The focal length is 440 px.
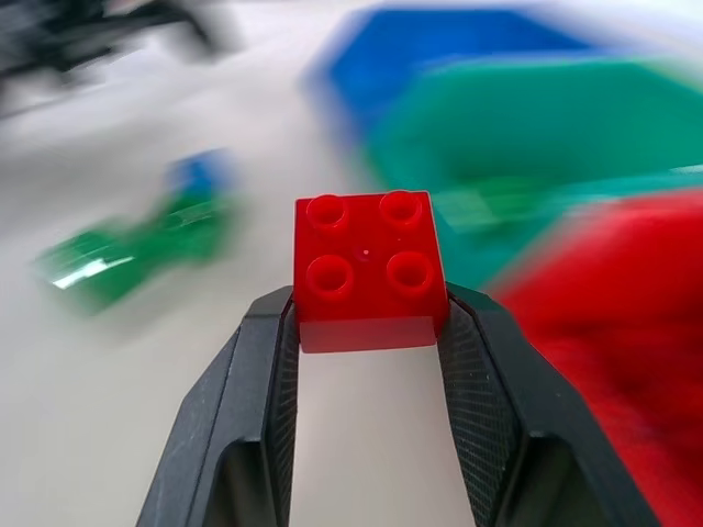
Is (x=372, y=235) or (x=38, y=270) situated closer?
(x=372, y=235)

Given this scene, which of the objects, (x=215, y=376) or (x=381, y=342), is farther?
(x=381, y=342)

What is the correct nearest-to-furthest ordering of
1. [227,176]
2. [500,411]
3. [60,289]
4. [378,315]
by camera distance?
[500,411], [378,315], [60,289], [227,176]

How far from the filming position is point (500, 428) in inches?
2.40

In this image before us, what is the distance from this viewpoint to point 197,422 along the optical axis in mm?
61

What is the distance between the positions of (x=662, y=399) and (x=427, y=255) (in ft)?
0.366

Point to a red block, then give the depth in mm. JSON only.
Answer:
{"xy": [367, 287], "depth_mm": 89}

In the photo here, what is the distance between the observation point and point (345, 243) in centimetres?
9.4

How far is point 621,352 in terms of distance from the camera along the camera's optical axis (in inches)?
6.07

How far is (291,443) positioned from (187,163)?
0.703ft

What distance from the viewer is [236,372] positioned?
66 mm

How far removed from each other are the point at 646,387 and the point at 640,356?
1.3 centimetres

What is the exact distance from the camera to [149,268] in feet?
0.679

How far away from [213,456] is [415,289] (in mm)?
48

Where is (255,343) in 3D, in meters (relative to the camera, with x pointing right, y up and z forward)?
(-0.015, -0.013, 0.072)

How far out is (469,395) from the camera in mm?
73

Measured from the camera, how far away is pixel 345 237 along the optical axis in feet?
0.310

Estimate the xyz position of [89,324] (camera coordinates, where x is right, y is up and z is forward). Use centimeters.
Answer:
(-11.5, -2.8, 19.3)
